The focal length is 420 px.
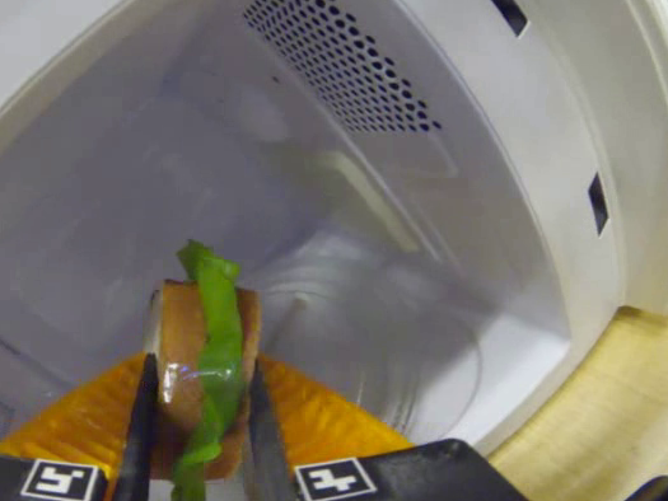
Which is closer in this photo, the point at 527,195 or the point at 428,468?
the point at 428,468

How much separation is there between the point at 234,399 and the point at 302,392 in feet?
0.069

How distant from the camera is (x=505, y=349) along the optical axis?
156 mm

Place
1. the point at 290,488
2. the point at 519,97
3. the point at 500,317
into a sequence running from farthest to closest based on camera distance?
the point at 500,317, the point at 519,97, the point at 290,488

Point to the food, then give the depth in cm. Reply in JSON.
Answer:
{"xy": [202, 341], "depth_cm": 12.5}

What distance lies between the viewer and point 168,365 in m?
0.118

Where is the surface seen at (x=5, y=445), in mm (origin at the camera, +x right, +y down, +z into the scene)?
(-70, 59, 64)

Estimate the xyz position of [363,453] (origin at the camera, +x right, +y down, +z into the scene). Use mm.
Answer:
(12, 56, 91)

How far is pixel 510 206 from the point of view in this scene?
0.394 feet

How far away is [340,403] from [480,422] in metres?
0.069

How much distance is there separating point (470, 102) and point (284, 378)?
10.7 centimetres

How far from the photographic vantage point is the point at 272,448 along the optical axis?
3.45 inches

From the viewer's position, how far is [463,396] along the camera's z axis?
0.153m

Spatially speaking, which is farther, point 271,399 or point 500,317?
point 500,317

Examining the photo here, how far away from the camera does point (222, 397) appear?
11.8 cm

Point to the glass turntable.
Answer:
(387,347)

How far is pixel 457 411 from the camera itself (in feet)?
0.492

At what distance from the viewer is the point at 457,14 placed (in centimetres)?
7.9

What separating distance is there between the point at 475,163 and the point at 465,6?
0.165 feet
